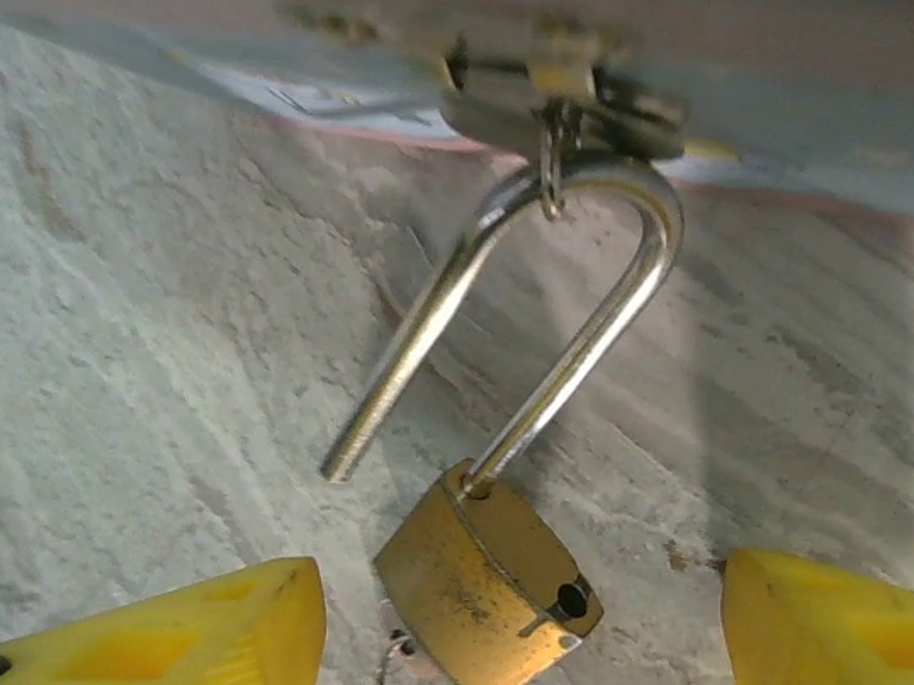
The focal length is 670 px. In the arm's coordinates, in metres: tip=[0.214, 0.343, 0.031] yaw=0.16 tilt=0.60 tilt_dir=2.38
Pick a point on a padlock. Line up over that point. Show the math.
Padlock: at (473, 592)
Spot straight below the gripper: (525, 586)
Gap right in the image ≈ -0.005 m
Gap up in the image ≈ 0.001 m
Image right, in the arm's axes = (cos(yaw), sin(yaw)) = (cos(0.16), sin(0.16)) = (0.987, 0.159)
Image up, in the arm's axes = (-sin(yaw), cos(yaw)) = (-0.159, 0.987)
Move = gap right × image right + gap up × image up = -0.005 × (0.987, 0.159) + 0.001 × (-0.159, 0.987) = (-0.005, 0.000) m
Goal = tip + move = (0.214, 0.343) + (-0.005, 0.000) = (0.209, 0.343) m
Length of the move = √((-0.005)² + 0.000²) = 0.005 m
Lined up before the move (within 0.02 m)? 0.005 < 0.02, so yes
